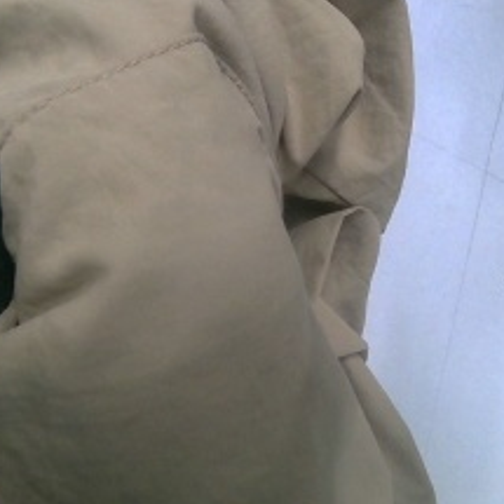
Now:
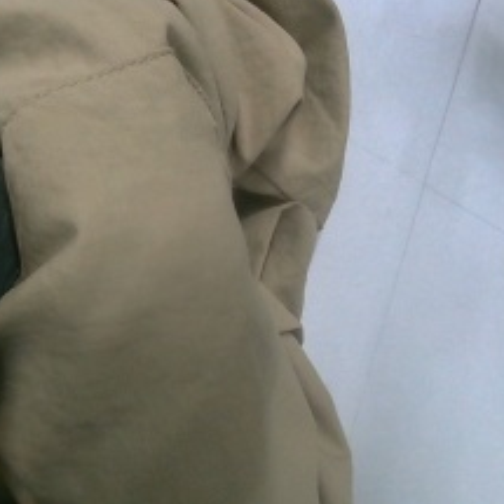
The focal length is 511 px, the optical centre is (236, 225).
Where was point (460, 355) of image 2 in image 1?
out of view
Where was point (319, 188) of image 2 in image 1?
[382, 189]
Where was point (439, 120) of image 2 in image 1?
[498, 99]
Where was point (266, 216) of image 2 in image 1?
[325, 224]
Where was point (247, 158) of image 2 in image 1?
[298, 160]
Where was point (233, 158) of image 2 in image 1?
[282, 160]
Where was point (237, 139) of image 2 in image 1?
[286, 139]
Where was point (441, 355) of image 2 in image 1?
out of view
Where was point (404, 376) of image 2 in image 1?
[477, 389]
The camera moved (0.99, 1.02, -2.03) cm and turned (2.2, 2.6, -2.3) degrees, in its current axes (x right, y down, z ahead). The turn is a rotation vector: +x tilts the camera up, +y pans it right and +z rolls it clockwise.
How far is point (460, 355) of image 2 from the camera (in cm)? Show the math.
Same point in image 1: out of view, so can't triangulate
Depth ≈ 23.2 cm
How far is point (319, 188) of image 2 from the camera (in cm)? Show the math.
Same point in image 1: (382, 189)
Lens distortion: small
Corrected for the turn = (382, 189) rotated by (-2.2, -2.6, 2.3) degrees = (358, 214)
Shift in x = 358 − 319 = 39 px
Pixels from centre = 358 − 236 = 122 px
Depth = (focal length × move right − pixels from centre × move ahead) / shift = (511 × 0.99 − 122 × (-2.03)) / 39 = (505.89 − (-247.66)) / 39 = 753.55 / 39 = 19.3 cm
